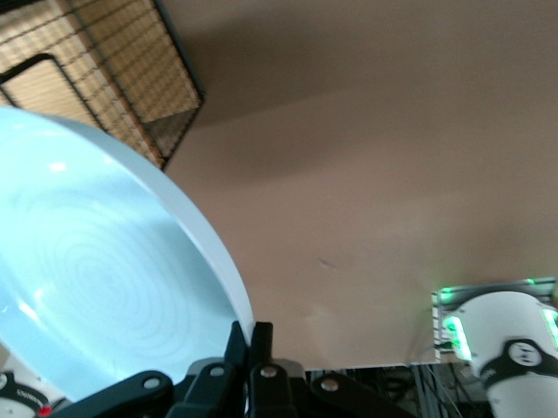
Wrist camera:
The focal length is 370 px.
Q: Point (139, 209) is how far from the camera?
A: 149 millimetres
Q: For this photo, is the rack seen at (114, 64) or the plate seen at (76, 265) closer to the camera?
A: the plate
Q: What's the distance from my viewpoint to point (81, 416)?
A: 96 millimetres
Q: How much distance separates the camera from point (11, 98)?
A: 218 millimetres
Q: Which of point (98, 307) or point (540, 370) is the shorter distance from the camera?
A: point (98, 307)
